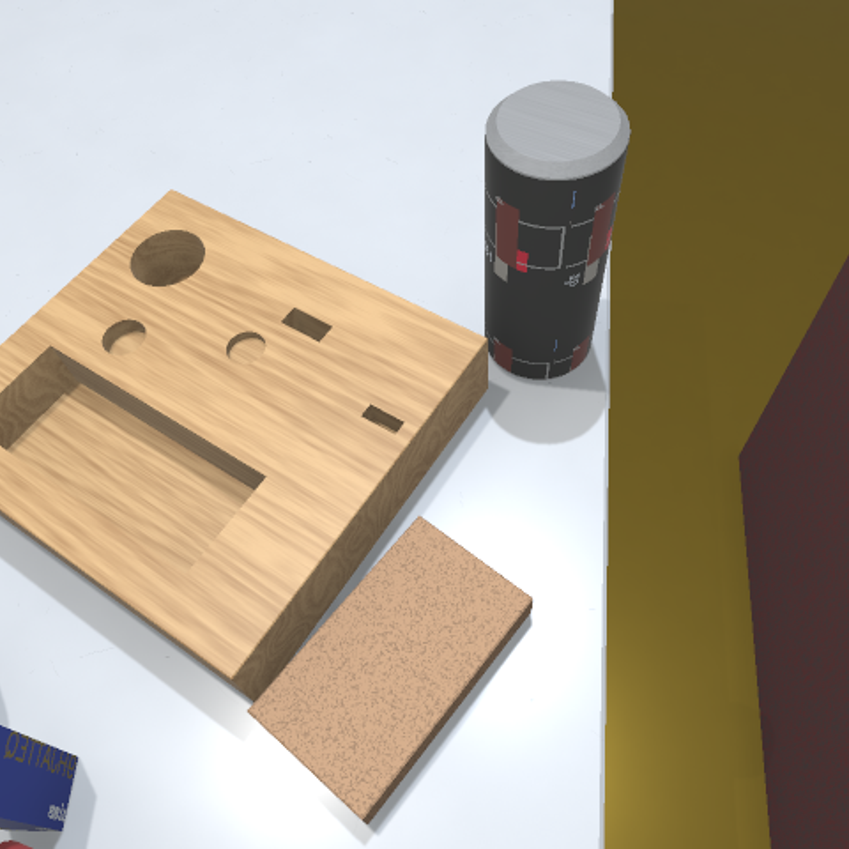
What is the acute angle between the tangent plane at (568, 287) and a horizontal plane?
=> Approximately 90 deg
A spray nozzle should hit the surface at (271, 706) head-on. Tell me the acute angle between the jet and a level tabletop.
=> Approximately 90 deg
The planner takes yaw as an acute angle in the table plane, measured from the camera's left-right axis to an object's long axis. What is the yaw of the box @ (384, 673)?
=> Approximately 51 deg
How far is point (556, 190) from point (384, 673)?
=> Approximately 8 inches
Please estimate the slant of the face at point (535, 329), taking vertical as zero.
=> Approximately 0 deg
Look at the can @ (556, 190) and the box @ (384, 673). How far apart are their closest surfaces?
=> Approximately 4 inches
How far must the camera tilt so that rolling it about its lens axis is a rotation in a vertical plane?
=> Approximately 58 deg
